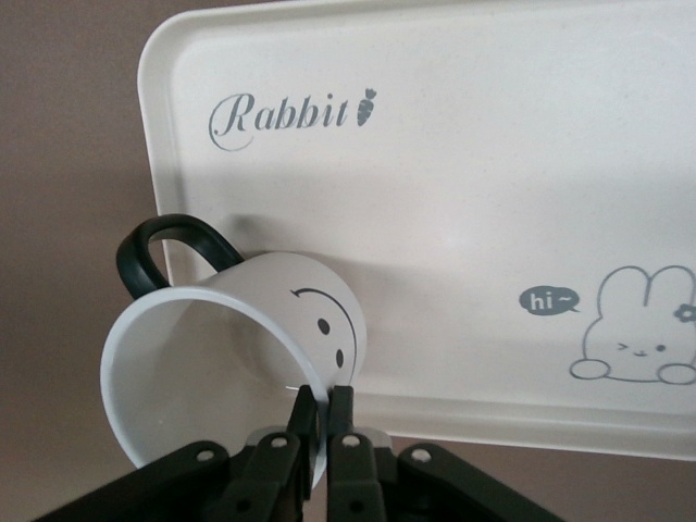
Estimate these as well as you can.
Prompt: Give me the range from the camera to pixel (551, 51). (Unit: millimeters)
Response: ~178 millimeters

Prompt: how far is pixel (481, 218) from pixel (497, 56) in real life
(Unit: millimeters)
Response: ~71 millimeters

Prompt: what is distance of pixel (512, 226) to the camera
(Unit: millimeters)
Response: ~201 millimeters

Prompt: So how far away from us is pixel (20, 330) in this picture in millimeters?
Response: ~283 millimeters

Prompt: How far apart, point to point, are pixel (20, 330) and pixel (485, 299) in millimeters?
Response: ~302 millimeters

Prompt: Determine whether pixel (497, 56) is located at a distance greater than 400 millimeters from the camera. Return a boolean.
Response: False

